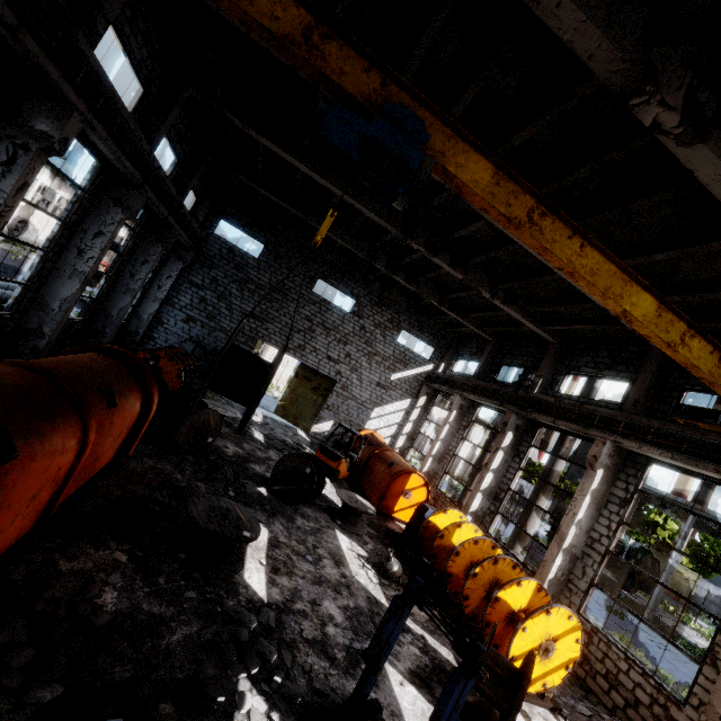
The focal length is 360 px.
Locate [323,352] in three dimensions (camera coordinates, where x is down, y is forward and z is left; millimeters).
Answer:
(-531, 22641, 2299)

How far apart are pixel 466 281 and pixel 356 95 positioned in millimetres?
10245

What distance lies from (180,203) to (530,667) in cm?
1760

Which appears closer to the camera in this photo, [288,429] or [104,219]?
[104,219]

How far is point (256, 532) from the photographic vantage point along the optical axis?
23.7 feet

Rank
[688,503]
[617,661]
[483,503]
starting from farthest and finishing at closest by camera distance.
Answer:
[688,503], [483,503], [617,661]

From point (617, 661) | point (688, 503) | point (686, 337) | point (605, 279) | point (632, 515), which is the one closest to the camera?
point (605, 279)

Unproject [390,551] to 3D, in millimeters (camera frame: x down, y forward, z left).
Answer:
(5251, 9914, -821)

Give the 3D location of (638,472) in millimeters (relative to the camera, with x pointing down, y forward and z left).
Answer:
(3471, 11164, -8600)

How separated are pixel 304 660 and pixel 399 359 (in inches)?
755

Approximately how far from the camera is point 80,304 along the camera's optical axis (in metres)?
28.1

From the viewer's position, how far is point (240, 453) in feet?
44.0

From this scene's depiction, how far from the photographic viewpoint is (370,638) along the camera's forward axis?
23.5 feet

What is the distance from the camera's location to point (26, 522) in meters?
5.05

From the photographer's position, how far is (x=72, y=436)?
5379 mm

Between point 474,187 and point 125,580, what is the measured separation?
844 centimetres

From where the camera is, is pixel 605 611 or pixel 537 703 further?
pixel 605 611

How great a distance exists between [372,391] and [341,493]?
38.3 feet

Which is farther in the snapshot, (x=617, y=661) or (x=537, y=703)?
(x=617, y=661)

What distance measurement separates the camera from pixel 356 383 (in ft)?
76.6

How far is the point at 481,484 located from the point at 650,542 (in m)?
55.1

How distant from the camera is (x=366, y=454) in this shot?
1836cm

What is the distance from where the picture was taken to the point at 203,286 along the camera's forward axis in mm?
20531
